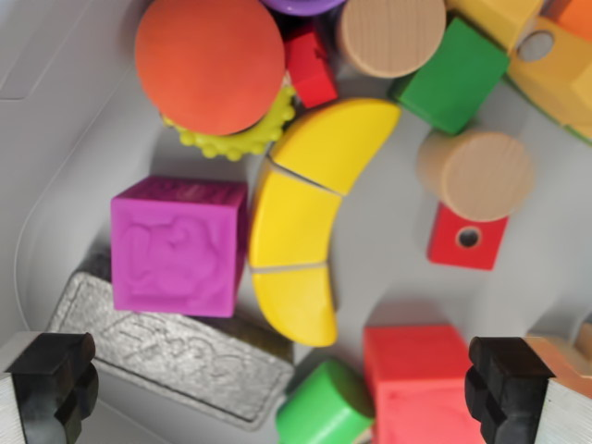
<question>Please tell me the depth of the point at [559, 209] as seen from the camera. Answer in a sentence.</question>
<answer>From the lens, the point at [559, 209] is about 26.5 cm away.</answer>
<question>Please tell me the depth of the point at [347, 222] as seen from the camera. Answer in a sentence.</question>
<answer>From the lens, the point at [347, 222] is about 26.3 cm away.</answer>
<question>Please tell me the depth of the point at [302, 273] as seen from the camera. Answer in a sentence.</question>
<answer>From the lens, the point at [302, 273] is about 23.8 cm away.</answer>
